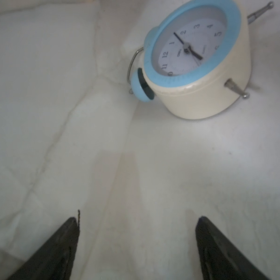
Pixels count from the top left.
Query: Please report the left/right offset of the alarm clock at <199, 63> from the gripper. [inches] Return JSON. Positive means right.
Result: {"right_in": 1.8}
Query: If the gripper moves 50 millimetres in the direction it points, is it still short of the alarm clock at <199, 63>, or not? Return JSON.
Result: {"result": true}
